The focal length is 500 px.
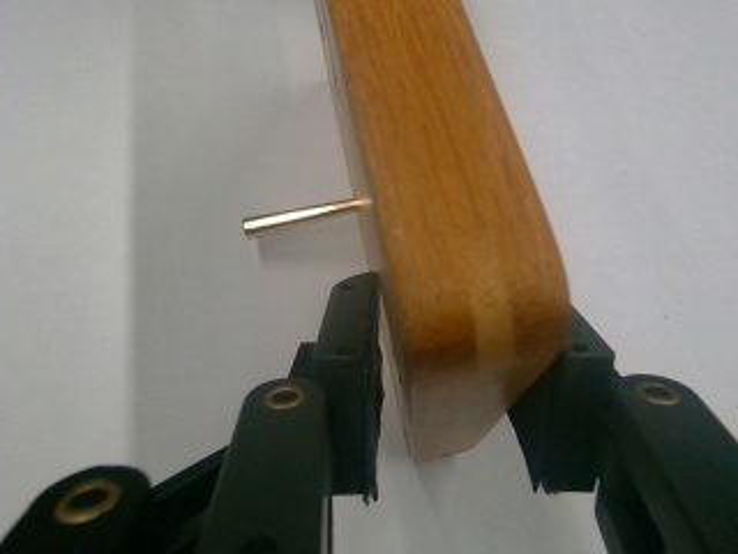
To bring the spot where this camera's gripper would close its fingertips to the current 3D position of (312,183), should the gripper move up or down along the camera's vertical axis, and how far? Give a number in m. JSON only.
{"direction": "up", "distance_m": 0.044}

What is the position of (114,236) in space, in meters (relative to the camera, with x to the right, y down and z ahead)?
(-0.090, -0.014, 0.183)

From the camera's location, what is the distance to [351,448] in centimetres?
7.4

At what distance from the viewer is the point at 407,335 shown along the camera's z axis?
0.060 meters

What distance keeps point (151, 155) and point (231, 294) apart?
0.068 m

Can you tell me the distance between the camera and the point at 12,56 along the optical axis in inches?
8.39

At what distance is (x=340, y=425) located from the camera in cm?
7.3

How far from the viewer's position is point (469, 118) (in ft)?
0.220

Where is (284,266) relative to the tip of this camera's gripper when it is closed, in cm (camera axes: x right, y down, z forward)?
(-4.5, -1.0, 7.4)

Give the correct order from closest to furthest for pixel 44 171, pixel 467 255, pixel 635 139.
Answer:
1. pixel 467 255
2. pixel 44 171
3. pixel 635 139

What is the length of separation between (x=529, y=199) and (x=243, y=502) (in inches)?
1.89

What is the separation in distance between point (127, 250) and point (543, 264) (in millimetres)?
162

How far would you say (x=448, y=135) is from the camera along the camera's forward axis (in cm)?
6.6

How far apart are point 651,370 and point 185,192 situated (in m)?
0.190

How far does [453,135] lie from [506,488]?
13.2 cm

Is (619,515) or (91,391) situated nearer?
(619,515)

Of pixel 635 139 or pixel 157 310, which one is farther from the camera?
pixel 635 139

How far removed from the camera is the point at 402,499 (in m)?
0.155

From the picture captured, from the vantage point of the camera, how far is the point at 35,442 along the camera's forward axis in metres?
0.151

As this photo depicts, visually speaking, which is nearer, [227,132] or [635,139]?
[227,132]

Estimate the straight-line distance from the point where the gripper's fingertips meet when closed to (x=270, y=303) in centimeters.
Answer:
8.3

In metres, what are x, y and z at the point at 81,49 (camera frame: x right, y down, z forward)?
(-0.122, -0.097, 0.219)

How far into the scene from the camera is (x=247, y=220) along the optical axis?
0.623ft

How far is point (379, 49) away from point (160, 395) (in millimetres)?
131

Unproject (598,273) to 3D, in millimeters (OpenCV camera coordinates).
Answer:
(94, -1, 201)

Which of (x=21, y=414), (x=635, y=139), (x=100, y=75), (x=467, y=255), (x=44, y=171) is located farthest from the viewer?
(x=635, y=139)

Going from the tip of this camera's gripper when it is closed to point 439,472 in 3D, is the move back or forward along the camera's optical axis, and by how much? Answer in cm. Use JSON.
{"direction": "forward", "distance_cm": 4.8}
